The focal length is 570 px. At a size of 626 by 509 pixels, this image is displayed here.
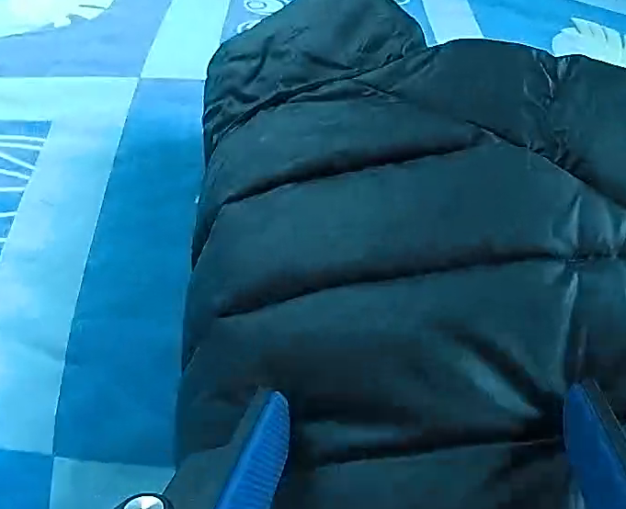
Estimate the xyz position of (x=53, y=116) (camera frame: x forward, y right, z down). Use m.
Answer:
(0.299, -0.154, -0.078)

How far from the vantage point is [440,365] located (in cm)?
12.2

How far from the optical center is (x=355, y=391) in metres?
0.123

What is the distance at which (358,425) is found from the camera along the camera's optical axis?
12.1 cm

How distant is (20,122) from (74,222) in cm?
9.2

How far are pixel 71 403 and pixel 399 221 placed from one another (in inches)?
5.74

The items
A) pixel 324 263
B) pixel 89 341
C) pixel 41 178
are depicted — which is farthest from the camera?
pixel 41 178

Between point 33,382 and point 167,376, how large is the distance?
0.188ft

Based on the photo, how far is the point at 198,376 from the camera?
14.4cm

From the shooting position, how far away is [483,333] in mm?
124

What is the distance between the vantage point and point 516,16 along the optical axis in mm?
446

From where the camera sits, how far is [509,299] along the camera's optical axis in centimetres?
12.8

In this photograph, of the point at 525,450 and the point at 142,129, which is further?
the point at 142,129

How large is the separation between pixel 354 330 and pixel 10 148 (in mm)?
247

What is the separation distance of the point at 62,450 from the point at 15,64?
263 mm

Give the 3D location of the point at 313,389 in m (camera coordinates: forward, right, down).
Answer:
(0.126, 0.000, 0.030)

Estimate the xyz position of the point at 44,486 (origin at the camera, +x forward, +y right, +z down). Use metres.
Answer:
(0.179, -0.103, 0.082)

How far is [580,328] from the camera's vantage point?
0.399ft

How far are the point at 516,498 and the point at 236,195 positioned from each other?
0.386 feet

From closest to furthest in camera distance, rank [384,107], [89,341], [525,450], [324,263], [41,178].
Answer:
1. [525,450]
2. [324,263]
3. [384,107]
4. [89,341]
5. [41,178]

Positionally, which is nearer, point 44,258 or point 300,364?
point 300,364

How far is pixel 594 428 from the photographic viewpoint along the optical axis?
89mm

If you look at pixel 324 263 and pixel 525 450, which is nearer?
pixel 525 450
